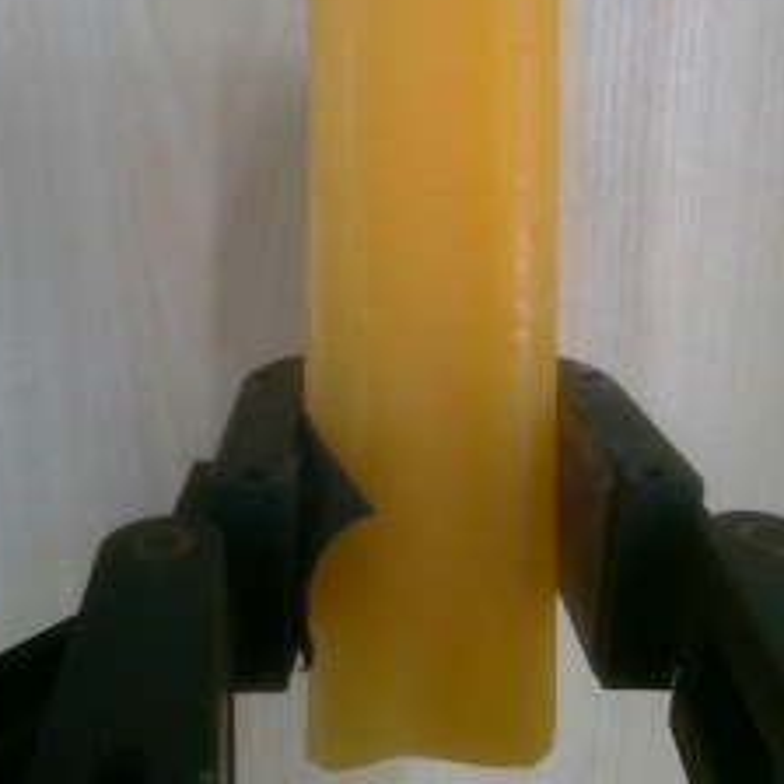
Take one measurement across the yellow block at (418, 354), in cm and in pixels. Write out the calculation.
True size ≈ 2.9 cm
Edge pixels: (306, 354), (554, 355)
Size in pixels = sqrt((554 - 306)^2 + (355 - 354)^2) = 248 px
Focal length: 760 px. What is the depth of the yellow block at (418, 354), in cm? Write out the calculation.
Depth = focal length * true size / size in pixels = 760 * 2.9 / 248 = 8.9 cm
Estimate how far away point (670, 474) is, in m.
0.073
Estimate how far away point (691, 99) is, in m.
0.154
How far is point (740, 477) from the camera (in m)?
0.169
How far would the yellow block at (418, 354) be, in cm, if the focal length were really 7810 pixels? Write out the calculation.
Depth = focal length * true size / size in pixels = 7810 * 2.9 / 248 = 91.3 cm
